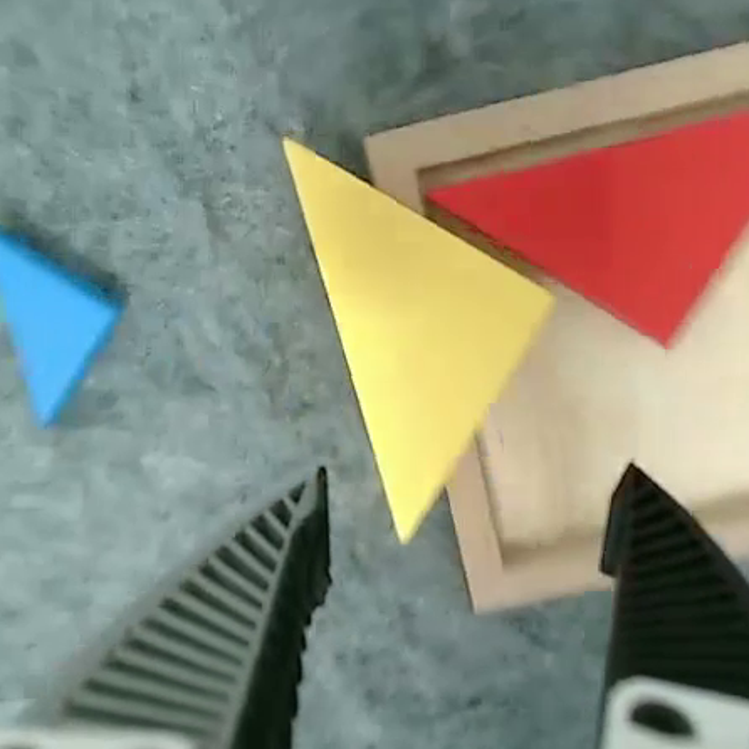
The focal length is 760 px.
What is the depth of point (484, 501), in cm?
19.1
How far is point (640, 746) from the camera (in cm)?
7.2
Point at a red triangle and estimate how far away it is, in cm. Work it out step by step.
Pixel: (644, 217)
Opposite edges: (630, 142), (678, 327)
Apparent size = sqrt((678 - 630)^2 + (327 - 142)^2) = 191 px
Physical size: about 4.4 cm
Depth = focal length * physical size / apparent size = 760 * 4.4 / 191 = 17.5 cm
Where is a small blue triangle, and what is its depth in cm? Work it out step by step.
Pixel: (44, 318)
Opposite edges: (10, 327), (109, 296)
Apparent size = sqrt((109 - 10)^2 + (327 - 296)^2) = 104 px
Physical size: about 2.5 cm
Depth = focal length * physical size / apparent size = 760 * 2.5 / 104 = 18.3 cm
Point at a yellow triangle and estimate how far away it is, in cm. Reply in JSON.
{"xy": [415, 318], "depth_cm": 16.0}
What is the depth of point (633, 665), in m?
0.09
